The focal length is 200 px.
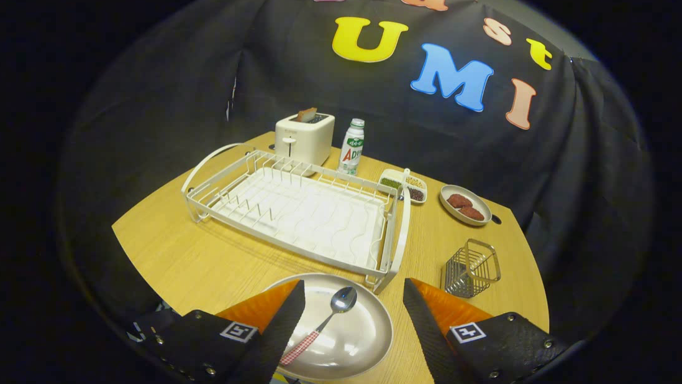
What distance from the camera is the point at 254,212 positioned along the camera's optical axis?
424 mm

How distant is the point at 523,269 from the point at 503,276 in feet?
0.410

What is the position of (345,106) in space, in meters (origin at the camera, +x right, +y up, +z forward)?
(0.010, 0.418, 0.800)

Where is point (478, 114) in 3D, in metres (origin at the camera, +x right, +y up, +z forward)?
(0.565, 0.392, 0.653)

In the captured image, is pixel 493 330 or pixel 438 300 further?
pixel 438 300

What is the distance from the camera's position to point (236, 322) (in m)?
0.072

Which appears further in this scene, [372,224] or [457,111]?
[457,111]

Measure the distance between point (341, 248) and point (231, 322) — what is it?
1.057 feet

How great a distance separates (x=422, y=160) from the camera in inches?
33.01

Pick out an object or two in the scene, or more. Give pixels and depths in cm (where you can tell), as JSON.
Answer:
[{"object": "spoon", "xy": [323, 324], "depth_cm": 23.2}, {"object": "white dish rack", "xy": [298, 212], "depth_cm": 44.2}, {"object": "cream toaster", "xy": [304, 137], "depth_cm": 48.2}, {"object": "wooden table", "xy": [205, 265], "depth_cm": 29.0}, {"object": "round metal plate", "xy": [354, 340], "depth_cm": 21.5}, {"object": "small wire basket", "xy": [471, 271]}]

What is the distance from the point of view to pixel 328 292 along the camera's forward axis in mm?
285

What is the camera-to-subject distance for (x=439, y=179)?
0.856 meters

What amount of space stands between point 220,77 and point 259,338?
1.077m

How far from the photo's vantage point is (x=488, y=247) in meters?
0.302

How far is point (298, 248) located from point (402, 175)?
52.8cm

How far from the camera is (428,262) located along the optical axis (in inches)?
14.92

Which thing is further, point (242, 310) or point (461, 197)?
point (461, 197)

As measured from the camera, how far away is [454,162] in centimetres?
79.6
